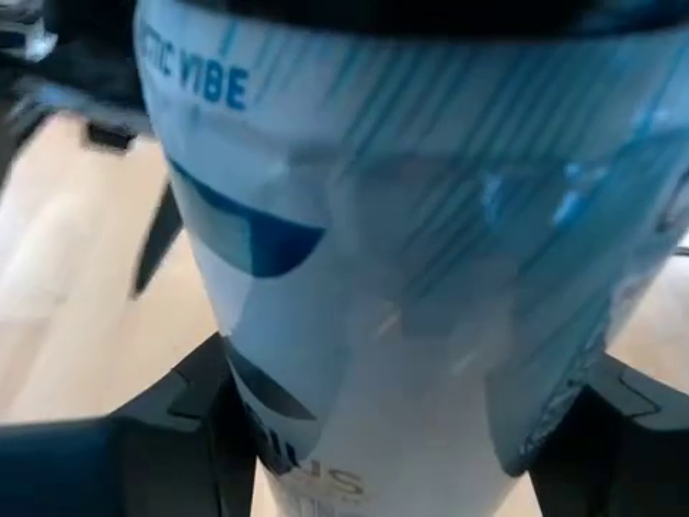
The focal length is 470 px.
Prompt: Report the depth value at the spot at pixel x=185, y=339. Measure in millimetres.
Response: ~287 mm

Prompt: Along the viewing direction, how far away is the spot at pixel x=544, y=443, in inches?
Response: ~2.8 in

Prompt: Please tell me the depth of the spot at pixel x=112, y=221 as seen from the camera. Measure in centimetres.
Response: ~34.9 cm

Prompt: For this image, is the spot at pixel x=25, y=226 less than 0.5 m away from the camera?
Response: yes

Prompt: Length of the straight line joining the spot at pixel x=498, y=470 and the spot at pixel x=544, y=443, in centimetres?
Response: ~0.8 cm

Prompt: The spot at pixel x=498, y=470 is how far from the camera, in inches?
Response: ~2.7 in

